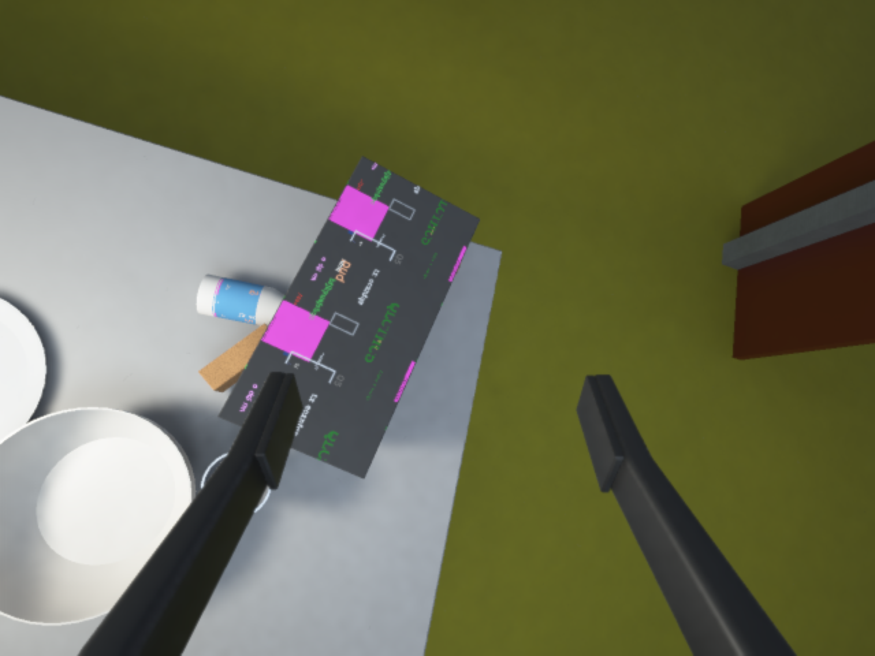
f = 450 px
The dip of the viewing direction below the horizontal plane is 73°.
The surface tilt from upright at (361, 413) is 90°.
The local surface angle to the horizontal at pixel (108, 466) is 0°.
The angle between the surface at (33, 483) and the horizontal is 39°.
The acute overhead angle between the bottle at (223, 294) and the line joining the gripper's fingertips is 9°.
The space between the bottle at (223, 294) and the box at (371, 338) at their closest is 1.8 centimetres.
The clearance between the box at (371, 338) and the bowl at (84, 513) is 7.5 centimetres.
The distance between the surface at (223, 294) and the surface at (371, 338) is 26.0 centimetres.
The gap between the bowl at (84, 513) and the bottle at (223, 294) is 11.2 centimetres.
